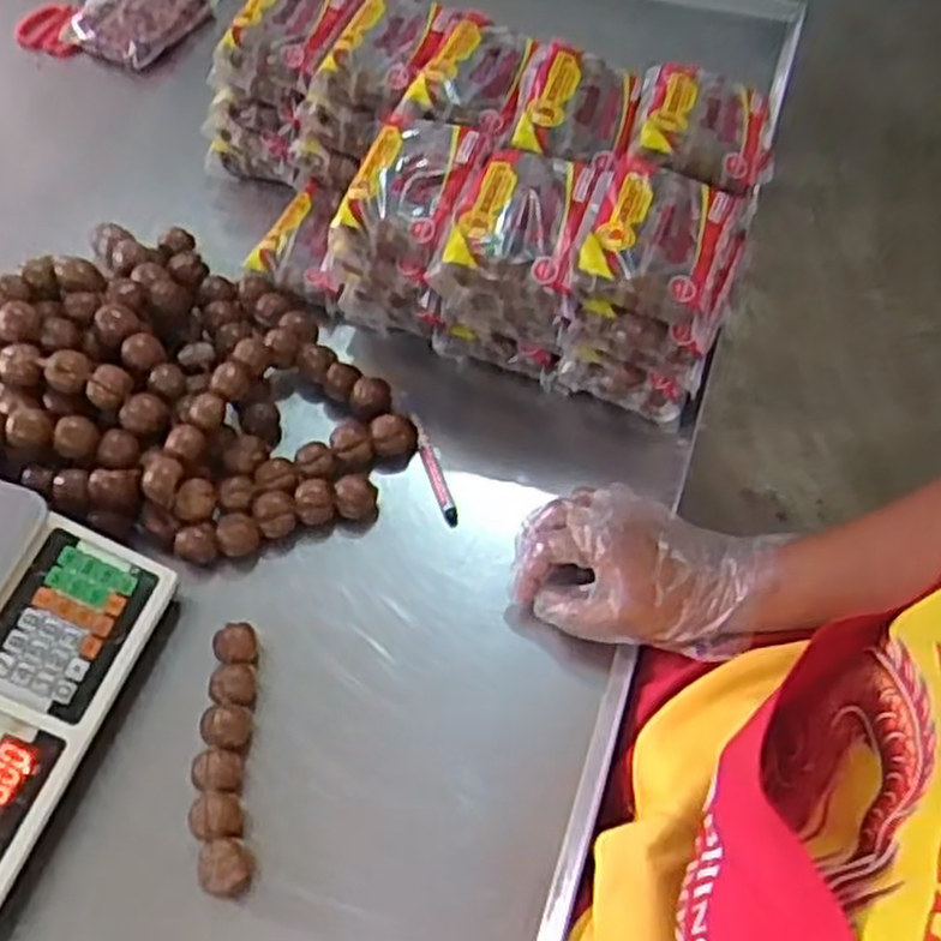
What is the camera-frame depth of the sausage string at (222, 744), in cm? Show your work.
Edge pixels: (227, 624), (220, 897)
Physical size across the line of sight: about 19.9 cm
Size in the image = sqrt((227 - 220)^2 + (897 - 624)^2) = 273 px
Focal length: about 940 px
Depth = focal length * physical size / size in the image = 940 * 19.9 / 273 = 68.5 cm
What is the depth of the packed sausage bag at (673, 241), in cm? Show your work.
Edge pixels: (583, 216), (737, 268)
Physical size across the line of sight: about 12.8 cm
Size in the image = sqrt((737 - 583)^2 + (268 - 216)^2) = 163 px
Depth = focal length * physical size / size in the image = 940 * 12.8 / 163 = 73.8 cm
